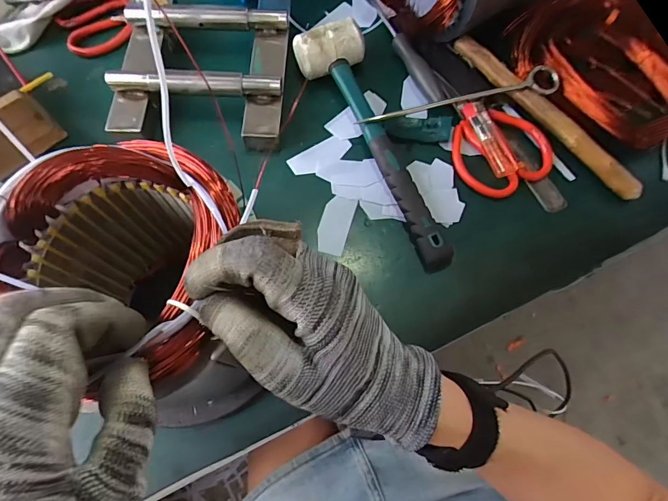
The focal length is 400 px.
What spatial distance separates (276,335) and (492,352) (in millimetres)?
1071

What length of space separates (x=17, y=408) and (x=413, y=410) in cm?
16.6

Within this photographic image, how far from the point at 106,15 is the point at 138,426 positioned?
1.700 ft

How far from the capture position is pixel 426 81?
43.5cm

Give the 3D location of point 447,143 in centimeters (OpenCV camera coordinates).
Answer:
(11.9, -11.2, 41.9)

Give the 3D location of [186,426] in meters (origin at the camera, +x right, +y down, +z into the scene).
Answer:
(-0.121, 0.144, 0.326)

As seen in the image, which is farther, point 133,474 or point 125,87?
point 125,87

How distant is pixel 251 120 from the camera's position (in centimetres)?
41.1

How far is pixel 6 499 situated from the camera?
4.64 inches

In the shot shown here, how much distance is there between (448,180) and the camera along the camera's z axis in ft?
1.343

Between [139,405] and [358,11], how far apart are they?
495 millimetres

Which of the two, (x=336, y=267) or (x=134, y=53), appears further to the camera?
(x=134, y=53)

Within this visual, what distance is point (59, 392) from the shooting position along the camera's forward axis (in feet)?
0.444

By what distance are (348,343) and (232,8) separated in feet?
1.376

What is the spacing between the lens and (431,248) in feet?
1.208

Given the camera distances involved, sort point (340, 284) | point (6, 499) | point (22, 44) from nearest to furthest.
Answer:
1. point (6, 499)
2. point (340, 284)
3. point (22, 44)

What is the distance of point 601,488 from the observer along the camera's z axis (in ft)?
0.850

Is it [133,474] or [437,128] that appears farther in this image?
[437,128]

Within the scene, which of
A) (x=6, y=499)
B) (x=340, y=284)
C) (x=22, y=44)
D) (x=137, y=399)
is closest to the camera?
(x=6, y=499)

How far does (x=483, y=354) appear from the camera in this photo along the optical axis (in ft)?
3.376

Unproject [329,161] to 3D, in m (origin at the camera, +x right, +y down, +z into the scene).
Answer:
(-0.004, -0.093, 0.419)

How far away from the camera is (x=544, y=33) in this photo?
428 mm

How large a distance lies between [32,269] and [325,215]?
0.242 m
